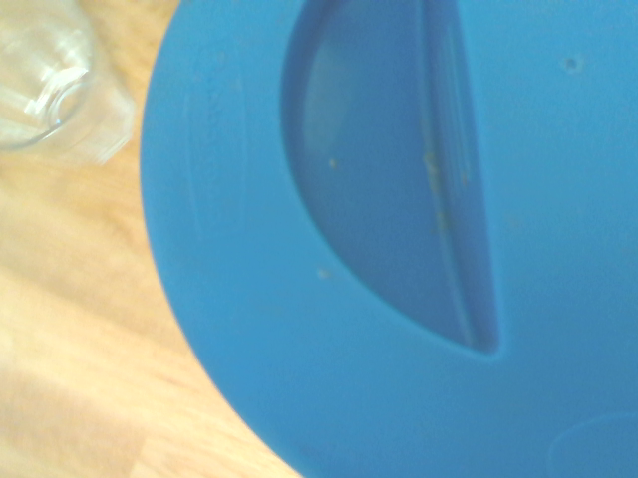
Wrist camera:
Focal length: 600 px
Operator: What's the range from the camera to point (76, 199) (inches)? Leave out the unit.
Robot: 16.8
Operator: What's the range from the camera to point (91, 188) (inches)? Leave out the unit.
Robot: 16.8
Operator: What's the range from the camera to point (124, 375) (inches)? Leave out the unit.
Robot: 16.7
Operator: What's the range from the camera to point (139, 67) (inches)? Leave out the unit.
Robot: 16.9
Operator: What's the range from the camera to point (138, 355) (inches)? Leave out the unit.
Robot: 16.8
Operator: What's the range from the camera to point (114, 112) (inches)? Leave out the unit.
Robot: 16.8
